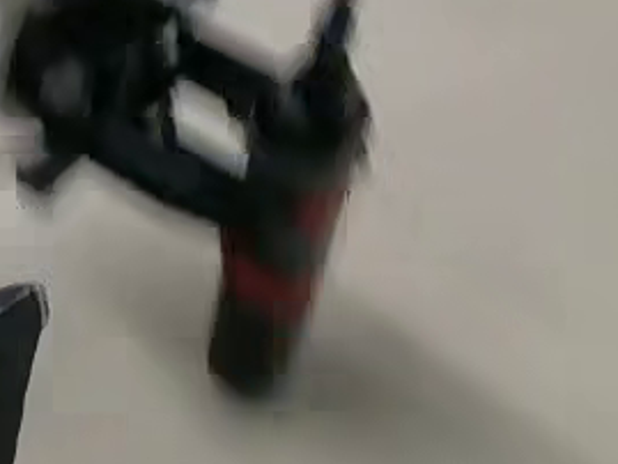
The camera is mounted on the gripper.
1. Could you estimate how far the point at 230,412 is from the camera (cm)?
around 33 centimeters
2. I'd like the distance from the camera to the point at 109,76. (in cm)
around 26 centimeters
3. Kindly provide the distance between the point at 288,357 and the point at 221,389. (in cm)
around 4 centimeters
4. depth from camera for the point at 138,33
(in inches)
around 10 inches
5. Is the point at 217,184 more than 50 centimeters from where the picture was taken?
nope
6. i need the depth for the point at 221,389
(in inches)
around 13 inches
